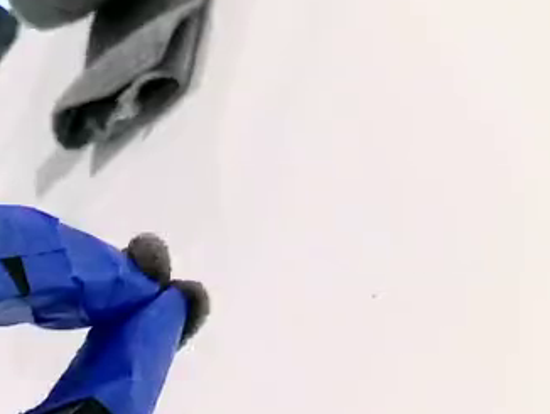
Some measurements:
* **farther object (point (301, 386) | point (399, 115)):** point (399, 115)
* **estimated depth of point (377, 166) (centimetres):** 25.8
* **point (422, 191) camera distance (centimetres):** 23.7
* **point (356, 90) depth estimate (centimetres):** 28.9
* **depth at point (363, 196) (centimetres):** 25.5
* **point (245, 347) camera range (centimetres):** 25.5
